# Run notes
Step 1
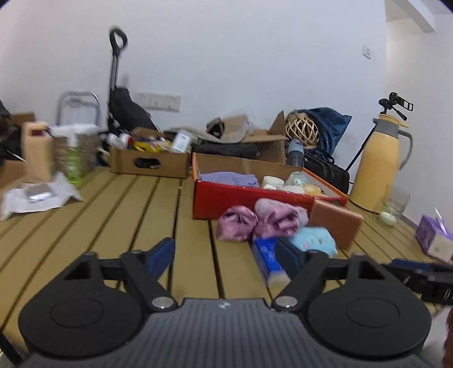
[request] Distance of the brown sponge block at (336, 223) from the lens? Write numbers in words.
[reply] Thirty-four centimetres.
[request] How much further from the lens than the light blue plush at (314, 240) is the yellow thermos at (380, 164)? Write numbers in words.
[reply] Twenty-one centimetres.
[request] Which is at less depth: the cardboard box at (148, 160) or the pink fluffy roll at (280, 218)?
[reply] The pink fluffy roll.
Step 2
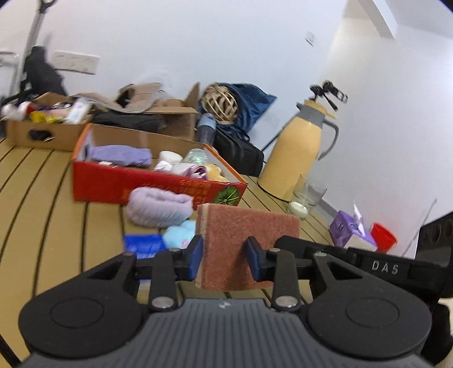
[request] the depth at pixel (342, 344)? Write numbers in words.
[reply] Four centimetres.
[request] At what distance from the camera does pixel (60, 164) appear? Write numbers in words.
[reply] Thirty-four centimetres.
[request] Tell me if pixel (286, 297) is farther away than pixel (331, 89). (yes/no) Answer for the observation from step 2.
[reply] No.
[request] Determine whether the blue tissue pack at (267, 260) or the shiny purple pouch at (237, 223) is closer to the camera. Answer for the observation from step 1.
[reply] The blue tissue pack.
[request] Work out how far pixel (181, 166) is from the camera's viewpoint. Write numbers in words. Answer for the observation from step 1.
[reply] Fifty-four centimetres.
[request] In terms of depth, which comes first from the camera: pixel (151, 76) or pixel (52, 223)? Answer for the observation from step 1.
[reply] Pixel (52, 223).
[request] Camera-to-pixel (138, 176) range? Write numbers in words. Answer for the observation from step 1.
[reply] Fifty-two centimetres.
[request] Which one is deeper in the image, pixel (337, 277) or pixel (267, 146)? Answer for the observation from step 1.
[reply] Pixel (267, 146).
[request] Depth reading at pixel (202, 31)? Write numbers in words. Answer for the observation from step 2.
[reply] Eighty-seven centimetres.
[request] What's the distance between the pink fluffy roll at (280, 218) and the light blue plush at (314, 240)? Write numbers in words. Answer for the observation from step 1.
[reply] Seven centimetres.
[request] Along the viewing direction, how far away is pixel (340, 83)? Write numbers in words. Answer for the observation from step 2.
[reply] One hundred forty-four centimetres.
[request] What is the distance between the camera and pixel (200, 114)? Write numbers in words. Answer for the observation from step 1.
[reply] One hundred seven centimetres.
